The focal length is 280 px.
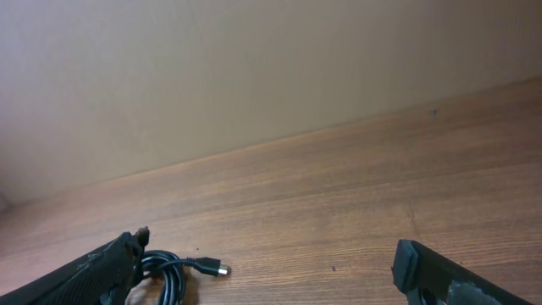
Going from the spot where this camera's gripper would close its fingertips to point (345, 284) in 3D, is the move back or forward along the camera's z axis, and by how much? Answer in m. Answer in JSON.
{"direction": "forward", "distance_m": 0.179}

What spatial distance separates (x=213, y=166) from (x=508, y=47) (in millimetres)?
618

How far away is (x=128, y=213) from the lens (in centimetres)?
55.6

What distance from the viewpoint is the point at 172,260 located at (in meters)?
0.340

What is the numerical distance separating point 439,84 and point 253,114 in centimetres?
38.7

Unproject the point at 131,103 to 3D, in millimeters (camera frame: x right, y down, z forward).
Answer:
(-326, -115, 652)

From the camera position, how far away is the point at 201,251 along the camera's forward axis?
0.386 meters

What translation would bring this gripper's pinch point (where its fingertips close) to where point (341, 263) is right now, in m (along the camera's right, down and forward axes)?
(0.080, 0.086, 0.202)

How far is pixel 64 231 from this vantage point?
0.580 metres

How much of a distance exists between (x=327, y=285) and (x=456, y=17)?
51.1 centimetres

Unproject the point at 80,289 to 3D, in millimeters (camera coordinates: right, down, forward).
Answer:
(-47, 35, 68)

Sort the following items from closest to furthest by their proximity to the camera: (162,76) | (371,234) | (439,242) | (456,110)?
1. (439,242)
2. (371,234)
3. (456,110)
4. (162,76)

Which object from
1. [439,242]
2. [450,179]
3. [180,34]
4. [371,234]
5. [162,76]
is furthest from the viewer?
[162,76]

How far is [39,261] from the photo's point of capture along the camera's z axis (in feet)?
1.652

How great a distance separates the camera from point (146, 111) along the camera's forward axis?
657 mm

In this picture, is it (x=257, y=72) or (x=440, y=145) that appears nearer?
(x=440, y=145)

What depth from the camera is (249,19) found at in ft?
1.749

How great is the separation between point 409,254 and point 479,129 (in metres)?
0.448

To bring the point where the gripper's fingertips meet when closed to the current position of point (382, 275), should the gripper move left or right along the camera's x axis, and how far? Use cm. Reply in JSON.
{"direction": "right", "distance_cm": 11.3}

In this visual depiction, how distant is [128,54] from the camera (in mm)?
597

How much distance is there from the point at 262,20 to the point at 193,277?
0.461 m

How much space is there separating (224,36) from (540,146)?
53.5cm

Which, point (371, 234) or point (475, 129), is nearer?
point (371, 234)

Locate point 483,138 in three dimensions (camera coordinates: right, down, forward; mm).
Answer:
(320, -20, 403)

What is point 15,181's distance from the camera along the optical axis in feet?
2.703

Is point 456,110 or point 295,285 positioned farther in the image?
point 456,110

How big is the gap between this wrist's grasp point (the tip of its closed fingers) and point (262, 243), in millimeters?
280
